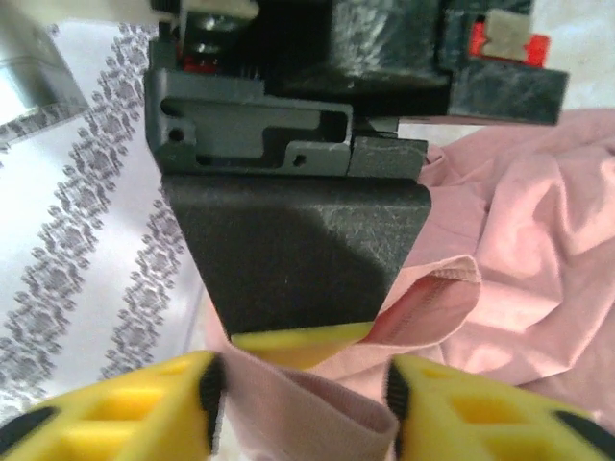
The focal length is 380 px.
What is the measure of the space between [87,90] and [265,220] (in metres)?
0.590

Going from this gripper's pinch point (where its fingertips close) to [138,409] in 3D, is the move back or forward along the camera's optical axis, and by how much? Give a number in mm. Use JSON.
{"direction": "back", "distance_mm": 20}

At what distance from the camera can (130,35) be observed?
58.1 centimetres

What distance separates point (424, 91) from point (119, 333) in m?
0.609

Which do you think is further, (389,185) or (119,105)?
(119,105)

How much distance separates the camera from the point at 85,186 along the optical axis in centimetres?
53.7

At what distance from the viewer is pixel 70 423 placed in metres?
0.061

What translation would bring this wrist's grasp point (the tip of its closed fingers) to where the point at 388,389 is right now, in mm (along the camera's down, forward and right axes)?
(6, 3, 22)

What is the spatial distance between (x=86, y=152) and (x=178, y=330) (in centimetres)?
31.0

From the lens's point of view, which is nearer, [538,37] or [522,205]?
[538,37]

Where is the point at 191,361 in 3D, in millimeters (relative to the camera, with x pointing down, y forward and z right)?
(28, 84, -24)

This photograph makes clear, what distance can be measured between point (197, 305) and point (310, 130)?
589 millimetres

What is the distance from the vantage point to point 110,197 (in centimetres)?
56.0

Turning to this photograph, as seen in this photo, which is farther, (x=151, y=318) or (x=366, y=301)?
(x=151, y=318)

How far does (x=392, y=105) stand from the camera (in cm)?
7.5

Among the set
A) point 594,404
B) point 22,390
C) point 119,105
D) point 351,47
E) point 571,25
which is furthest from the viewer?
point 119,105

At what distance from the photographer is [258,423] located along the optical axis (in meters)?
0.086

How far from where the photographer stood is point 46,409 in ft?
0.211

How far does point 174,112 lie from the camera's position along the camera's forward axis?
2.88 inches

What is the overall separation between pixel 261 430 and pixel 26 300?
1.762ft

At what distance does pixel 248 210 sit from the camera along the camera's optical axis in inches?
2.94

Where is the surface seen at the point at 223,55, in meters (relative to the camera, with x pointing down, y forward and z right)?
(-0.036, 0.076, -0.016)

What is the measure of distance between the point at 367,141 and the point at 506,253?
8.82 inches

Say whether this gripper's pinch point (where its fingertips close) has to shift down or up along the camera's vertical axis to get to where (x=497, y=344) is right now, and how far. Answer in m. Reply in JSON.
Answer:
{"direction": "down", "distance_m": 0.040}

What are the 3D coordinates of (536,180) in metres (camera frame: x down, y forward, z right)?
(-0.035, 0.245, 0.154)

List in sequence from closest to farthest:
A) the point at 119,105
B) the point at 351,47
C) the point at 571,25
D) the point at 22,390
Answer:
the point at 351,47
the point at 571,25
the point at 22,390
the point at 119,105

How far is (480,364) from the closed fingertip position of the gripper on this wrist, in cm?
20.7
